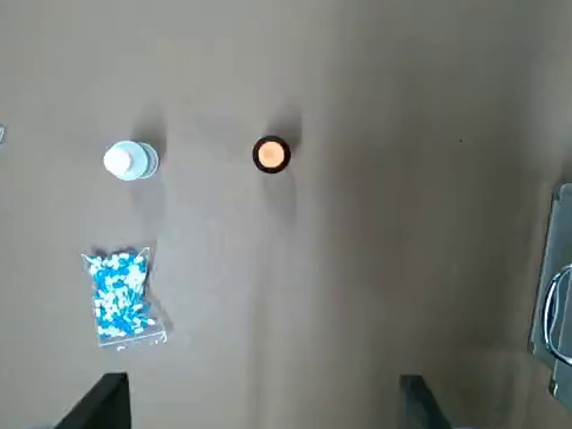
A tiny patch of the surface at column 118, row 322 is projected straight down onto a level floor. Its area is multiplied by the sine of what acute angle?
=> 85 degrees
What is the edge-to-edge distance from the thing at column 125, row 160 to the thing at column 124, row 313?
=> 0.095 m
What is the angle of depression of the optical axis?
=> 83 degrees
